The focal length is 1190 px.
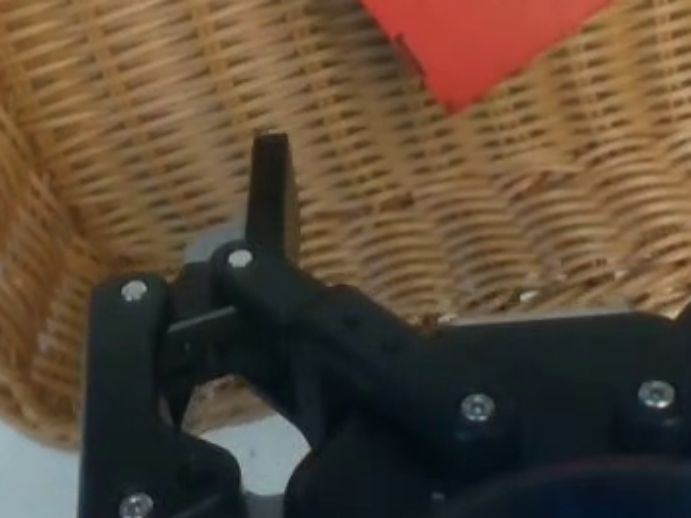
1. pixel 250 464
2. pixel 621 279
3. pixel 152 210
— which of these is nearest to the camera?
pixel 621 279

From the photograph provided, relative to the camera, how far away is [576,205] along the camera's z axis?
1.170ft

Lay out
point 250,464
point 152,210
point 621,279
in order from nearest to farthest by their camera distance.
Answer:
point 621,279, point 152,210, point 250,464

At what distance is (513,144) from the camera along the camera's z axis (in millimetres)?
362

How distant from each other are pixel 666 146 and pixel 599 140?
0.020m

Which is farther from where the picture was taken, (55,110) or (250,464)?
(250,464)

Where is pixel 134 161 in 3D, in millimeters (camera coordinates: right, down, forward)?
(-62, -29, 354)

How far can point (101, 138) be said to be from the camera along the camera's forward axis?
35.0cm

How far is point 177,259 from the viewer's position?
36.9 centimetres

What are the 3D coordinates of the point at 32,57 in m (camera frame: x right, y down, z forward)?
(-0.087, -0.056, 0.338)

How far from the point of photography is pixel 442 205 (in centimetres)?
36.2

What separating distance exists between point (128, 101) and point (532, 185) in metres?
0.122

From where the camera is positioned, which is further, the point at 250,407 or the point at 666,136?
the point at 666,136

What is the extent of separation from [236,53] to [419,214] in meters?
0.072

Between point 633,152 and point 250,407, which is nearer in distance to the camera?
point 250,407

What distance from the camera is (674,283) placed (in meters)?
0.331

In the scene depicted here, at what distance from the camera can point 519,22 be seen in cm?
27.8

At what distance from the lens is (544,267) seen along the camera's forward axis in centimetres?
34.4

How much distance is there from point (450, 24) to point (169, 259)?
0.132 meters

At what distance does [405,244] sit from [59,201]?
10.4 cm

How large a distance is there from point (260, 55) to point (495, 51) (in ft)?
0.280

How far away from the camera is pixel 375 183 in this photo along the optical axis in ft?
1.191

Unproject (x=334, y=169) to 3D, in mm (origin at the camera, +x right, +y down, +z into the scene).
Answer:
(-3, -27, 360)
